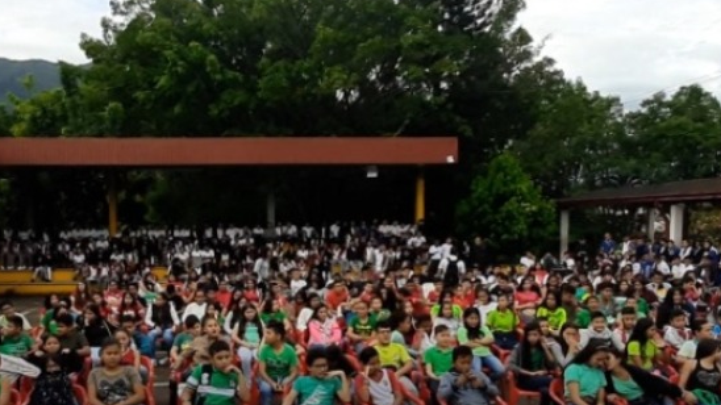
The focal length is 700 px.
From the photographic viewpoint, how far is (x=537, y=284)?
11179mm

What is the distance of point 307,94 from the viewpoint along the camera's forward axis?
77.3 feet

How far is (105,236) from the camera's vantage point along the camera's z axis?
19861mm

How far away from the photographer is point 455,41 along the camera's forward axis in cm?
2530

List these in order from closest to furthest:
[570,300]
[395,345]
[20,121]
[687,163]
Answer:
[395,345]
[570,300]
[20,121]
[687,163]

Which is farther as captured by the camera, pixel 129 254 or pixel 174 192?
pixel 174 192

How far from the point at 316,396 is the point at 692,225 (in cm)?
2751

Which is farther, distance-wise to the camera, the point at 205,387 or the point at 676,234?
the point at 676,234

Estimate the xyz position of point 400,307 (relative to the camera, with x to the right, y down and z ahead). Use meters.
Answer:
(0.49, 1.29, 8.64)

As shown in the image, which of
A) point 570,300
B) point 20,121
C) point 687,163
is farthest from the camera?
point 687,163

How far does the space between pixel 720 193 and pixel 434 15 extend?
11554mm

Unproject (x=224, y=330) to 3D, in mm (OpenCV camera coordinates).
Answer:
(-1537, 1446, 7750)

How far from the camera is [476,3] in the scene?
28.3 meters

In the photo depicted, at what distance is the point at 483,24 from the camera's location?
28417mm

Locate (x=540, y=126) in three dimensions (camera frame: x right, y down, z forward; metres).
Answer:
(7.41, -3.12, 29.75)

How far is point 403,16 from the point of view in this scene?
975 inches

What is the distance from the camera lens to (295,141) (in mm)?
18992

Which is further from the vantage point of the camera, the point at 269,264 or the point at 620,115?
the point at 620,115

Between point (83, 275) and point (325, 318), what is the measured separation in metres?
10.4

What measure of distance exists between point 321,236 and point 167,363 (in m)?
12.2

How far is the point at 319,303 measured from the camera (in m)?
8.36

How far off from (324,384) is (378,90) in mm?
21139

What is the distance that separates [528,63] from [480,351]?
79.7 ft
